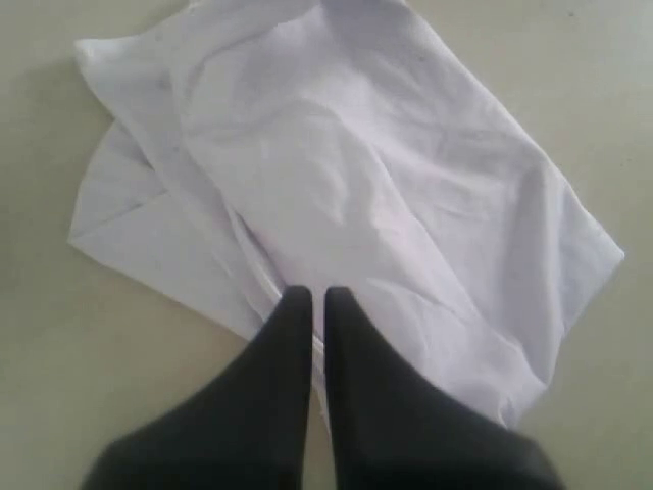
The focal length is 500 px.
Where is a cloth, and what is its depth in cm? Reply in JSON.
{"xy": [311, 143], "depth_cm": 33.2}
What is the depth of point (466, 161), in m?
0.341
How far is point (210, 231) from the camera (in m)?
0.310
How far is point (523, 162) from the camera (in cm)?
34.5
